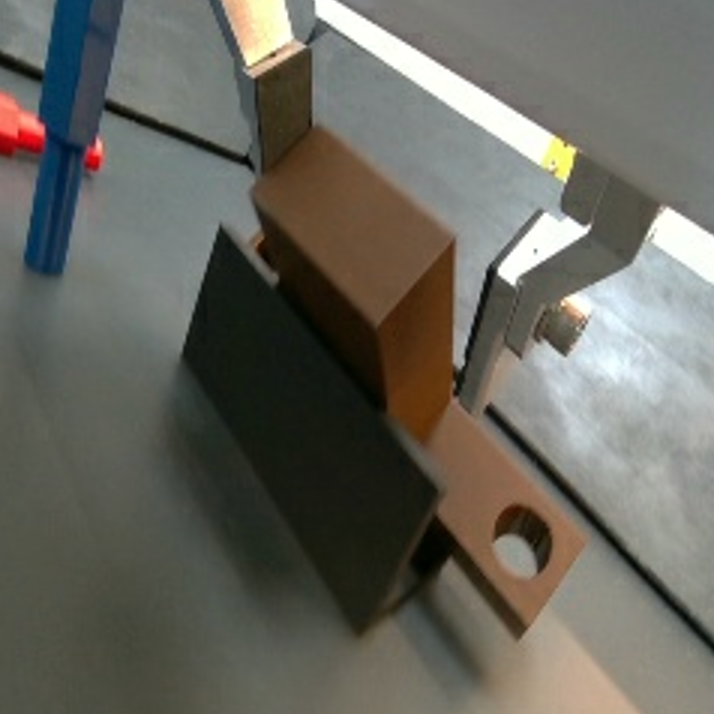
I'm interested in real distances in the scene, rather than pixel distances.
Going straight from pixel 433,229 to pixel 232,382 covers 0.09 meters.
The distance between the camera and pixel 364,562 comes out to 0.15 meters.
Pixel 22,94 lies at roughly 0.32 meters from the camera.
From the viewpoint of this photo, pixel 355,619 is 0.15 meters away.
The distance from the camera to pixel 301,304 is 0.16 meters.
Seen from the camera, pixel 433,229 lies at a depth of 0.14 meters.
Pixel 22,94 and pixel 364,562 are 0.35 meters apart.
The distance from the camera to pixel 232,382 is 0.19 meters.
